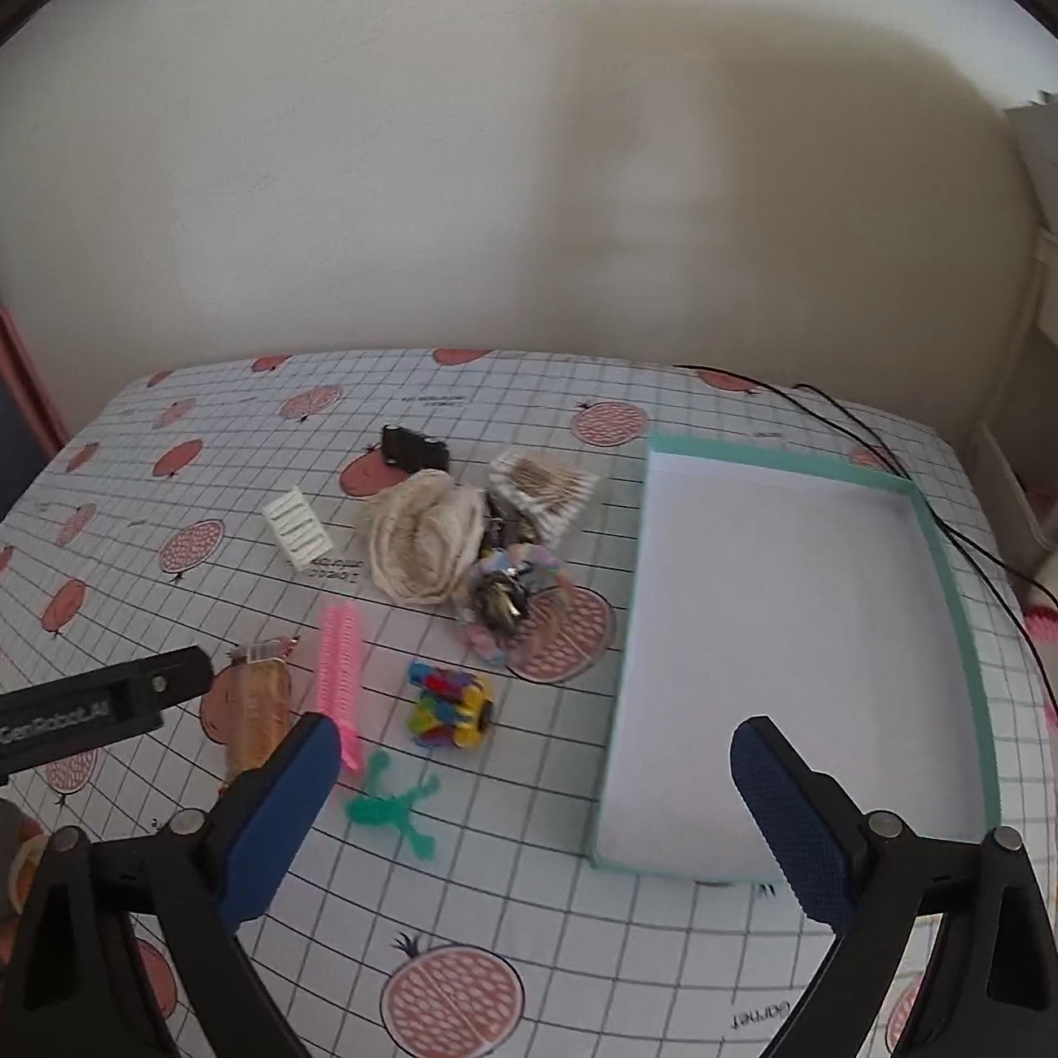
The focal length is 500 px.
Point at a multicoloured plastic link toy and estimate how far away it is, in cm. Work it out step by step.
Position in the image: (452, 710)
Edge pixels: (414, 704), (492, 706)
Apparent span = sqrt((492 - 414)^2 + (706 - 704)^2) = 78 px
True span: about 3.9 cm
Depth = focal length * true span / apparent span = 500 * 3.9 / 78 = 25.0 cm
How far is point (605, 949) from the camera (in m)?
0.180
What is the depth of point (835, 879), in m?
0.057
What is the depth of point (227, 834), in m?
0.061
